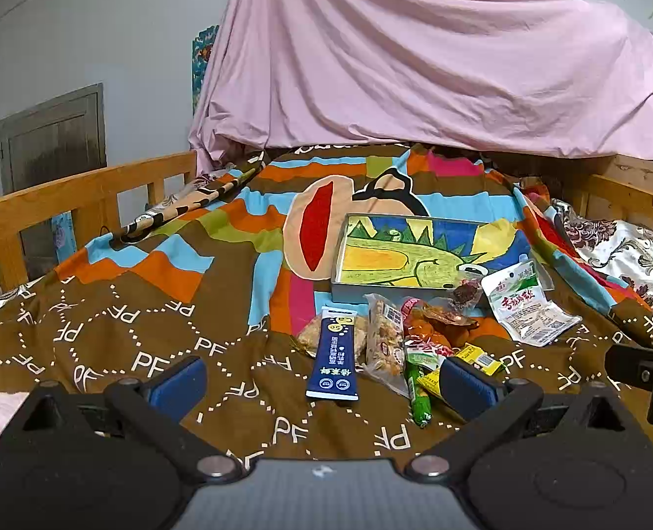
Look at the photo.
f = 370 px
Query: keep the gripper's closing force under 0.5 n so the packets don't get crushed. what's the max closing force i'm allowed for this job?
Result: under 0.5 n
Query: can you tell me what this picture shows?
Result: a black gripper is facing a bed with a colourful cartoon blanket, where a box with a green creature on it sits beside a pile of small packets, with a pink sheet hanging behind.
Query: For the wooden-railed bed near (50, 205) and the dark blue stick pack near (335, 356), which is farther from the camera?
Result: The wooden-railed bed.
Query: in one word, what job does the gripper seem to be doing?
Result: tidying
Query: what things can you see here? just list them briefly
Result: blanket, pink sheet, wooden bed rails, snack packets, picture box, gripper
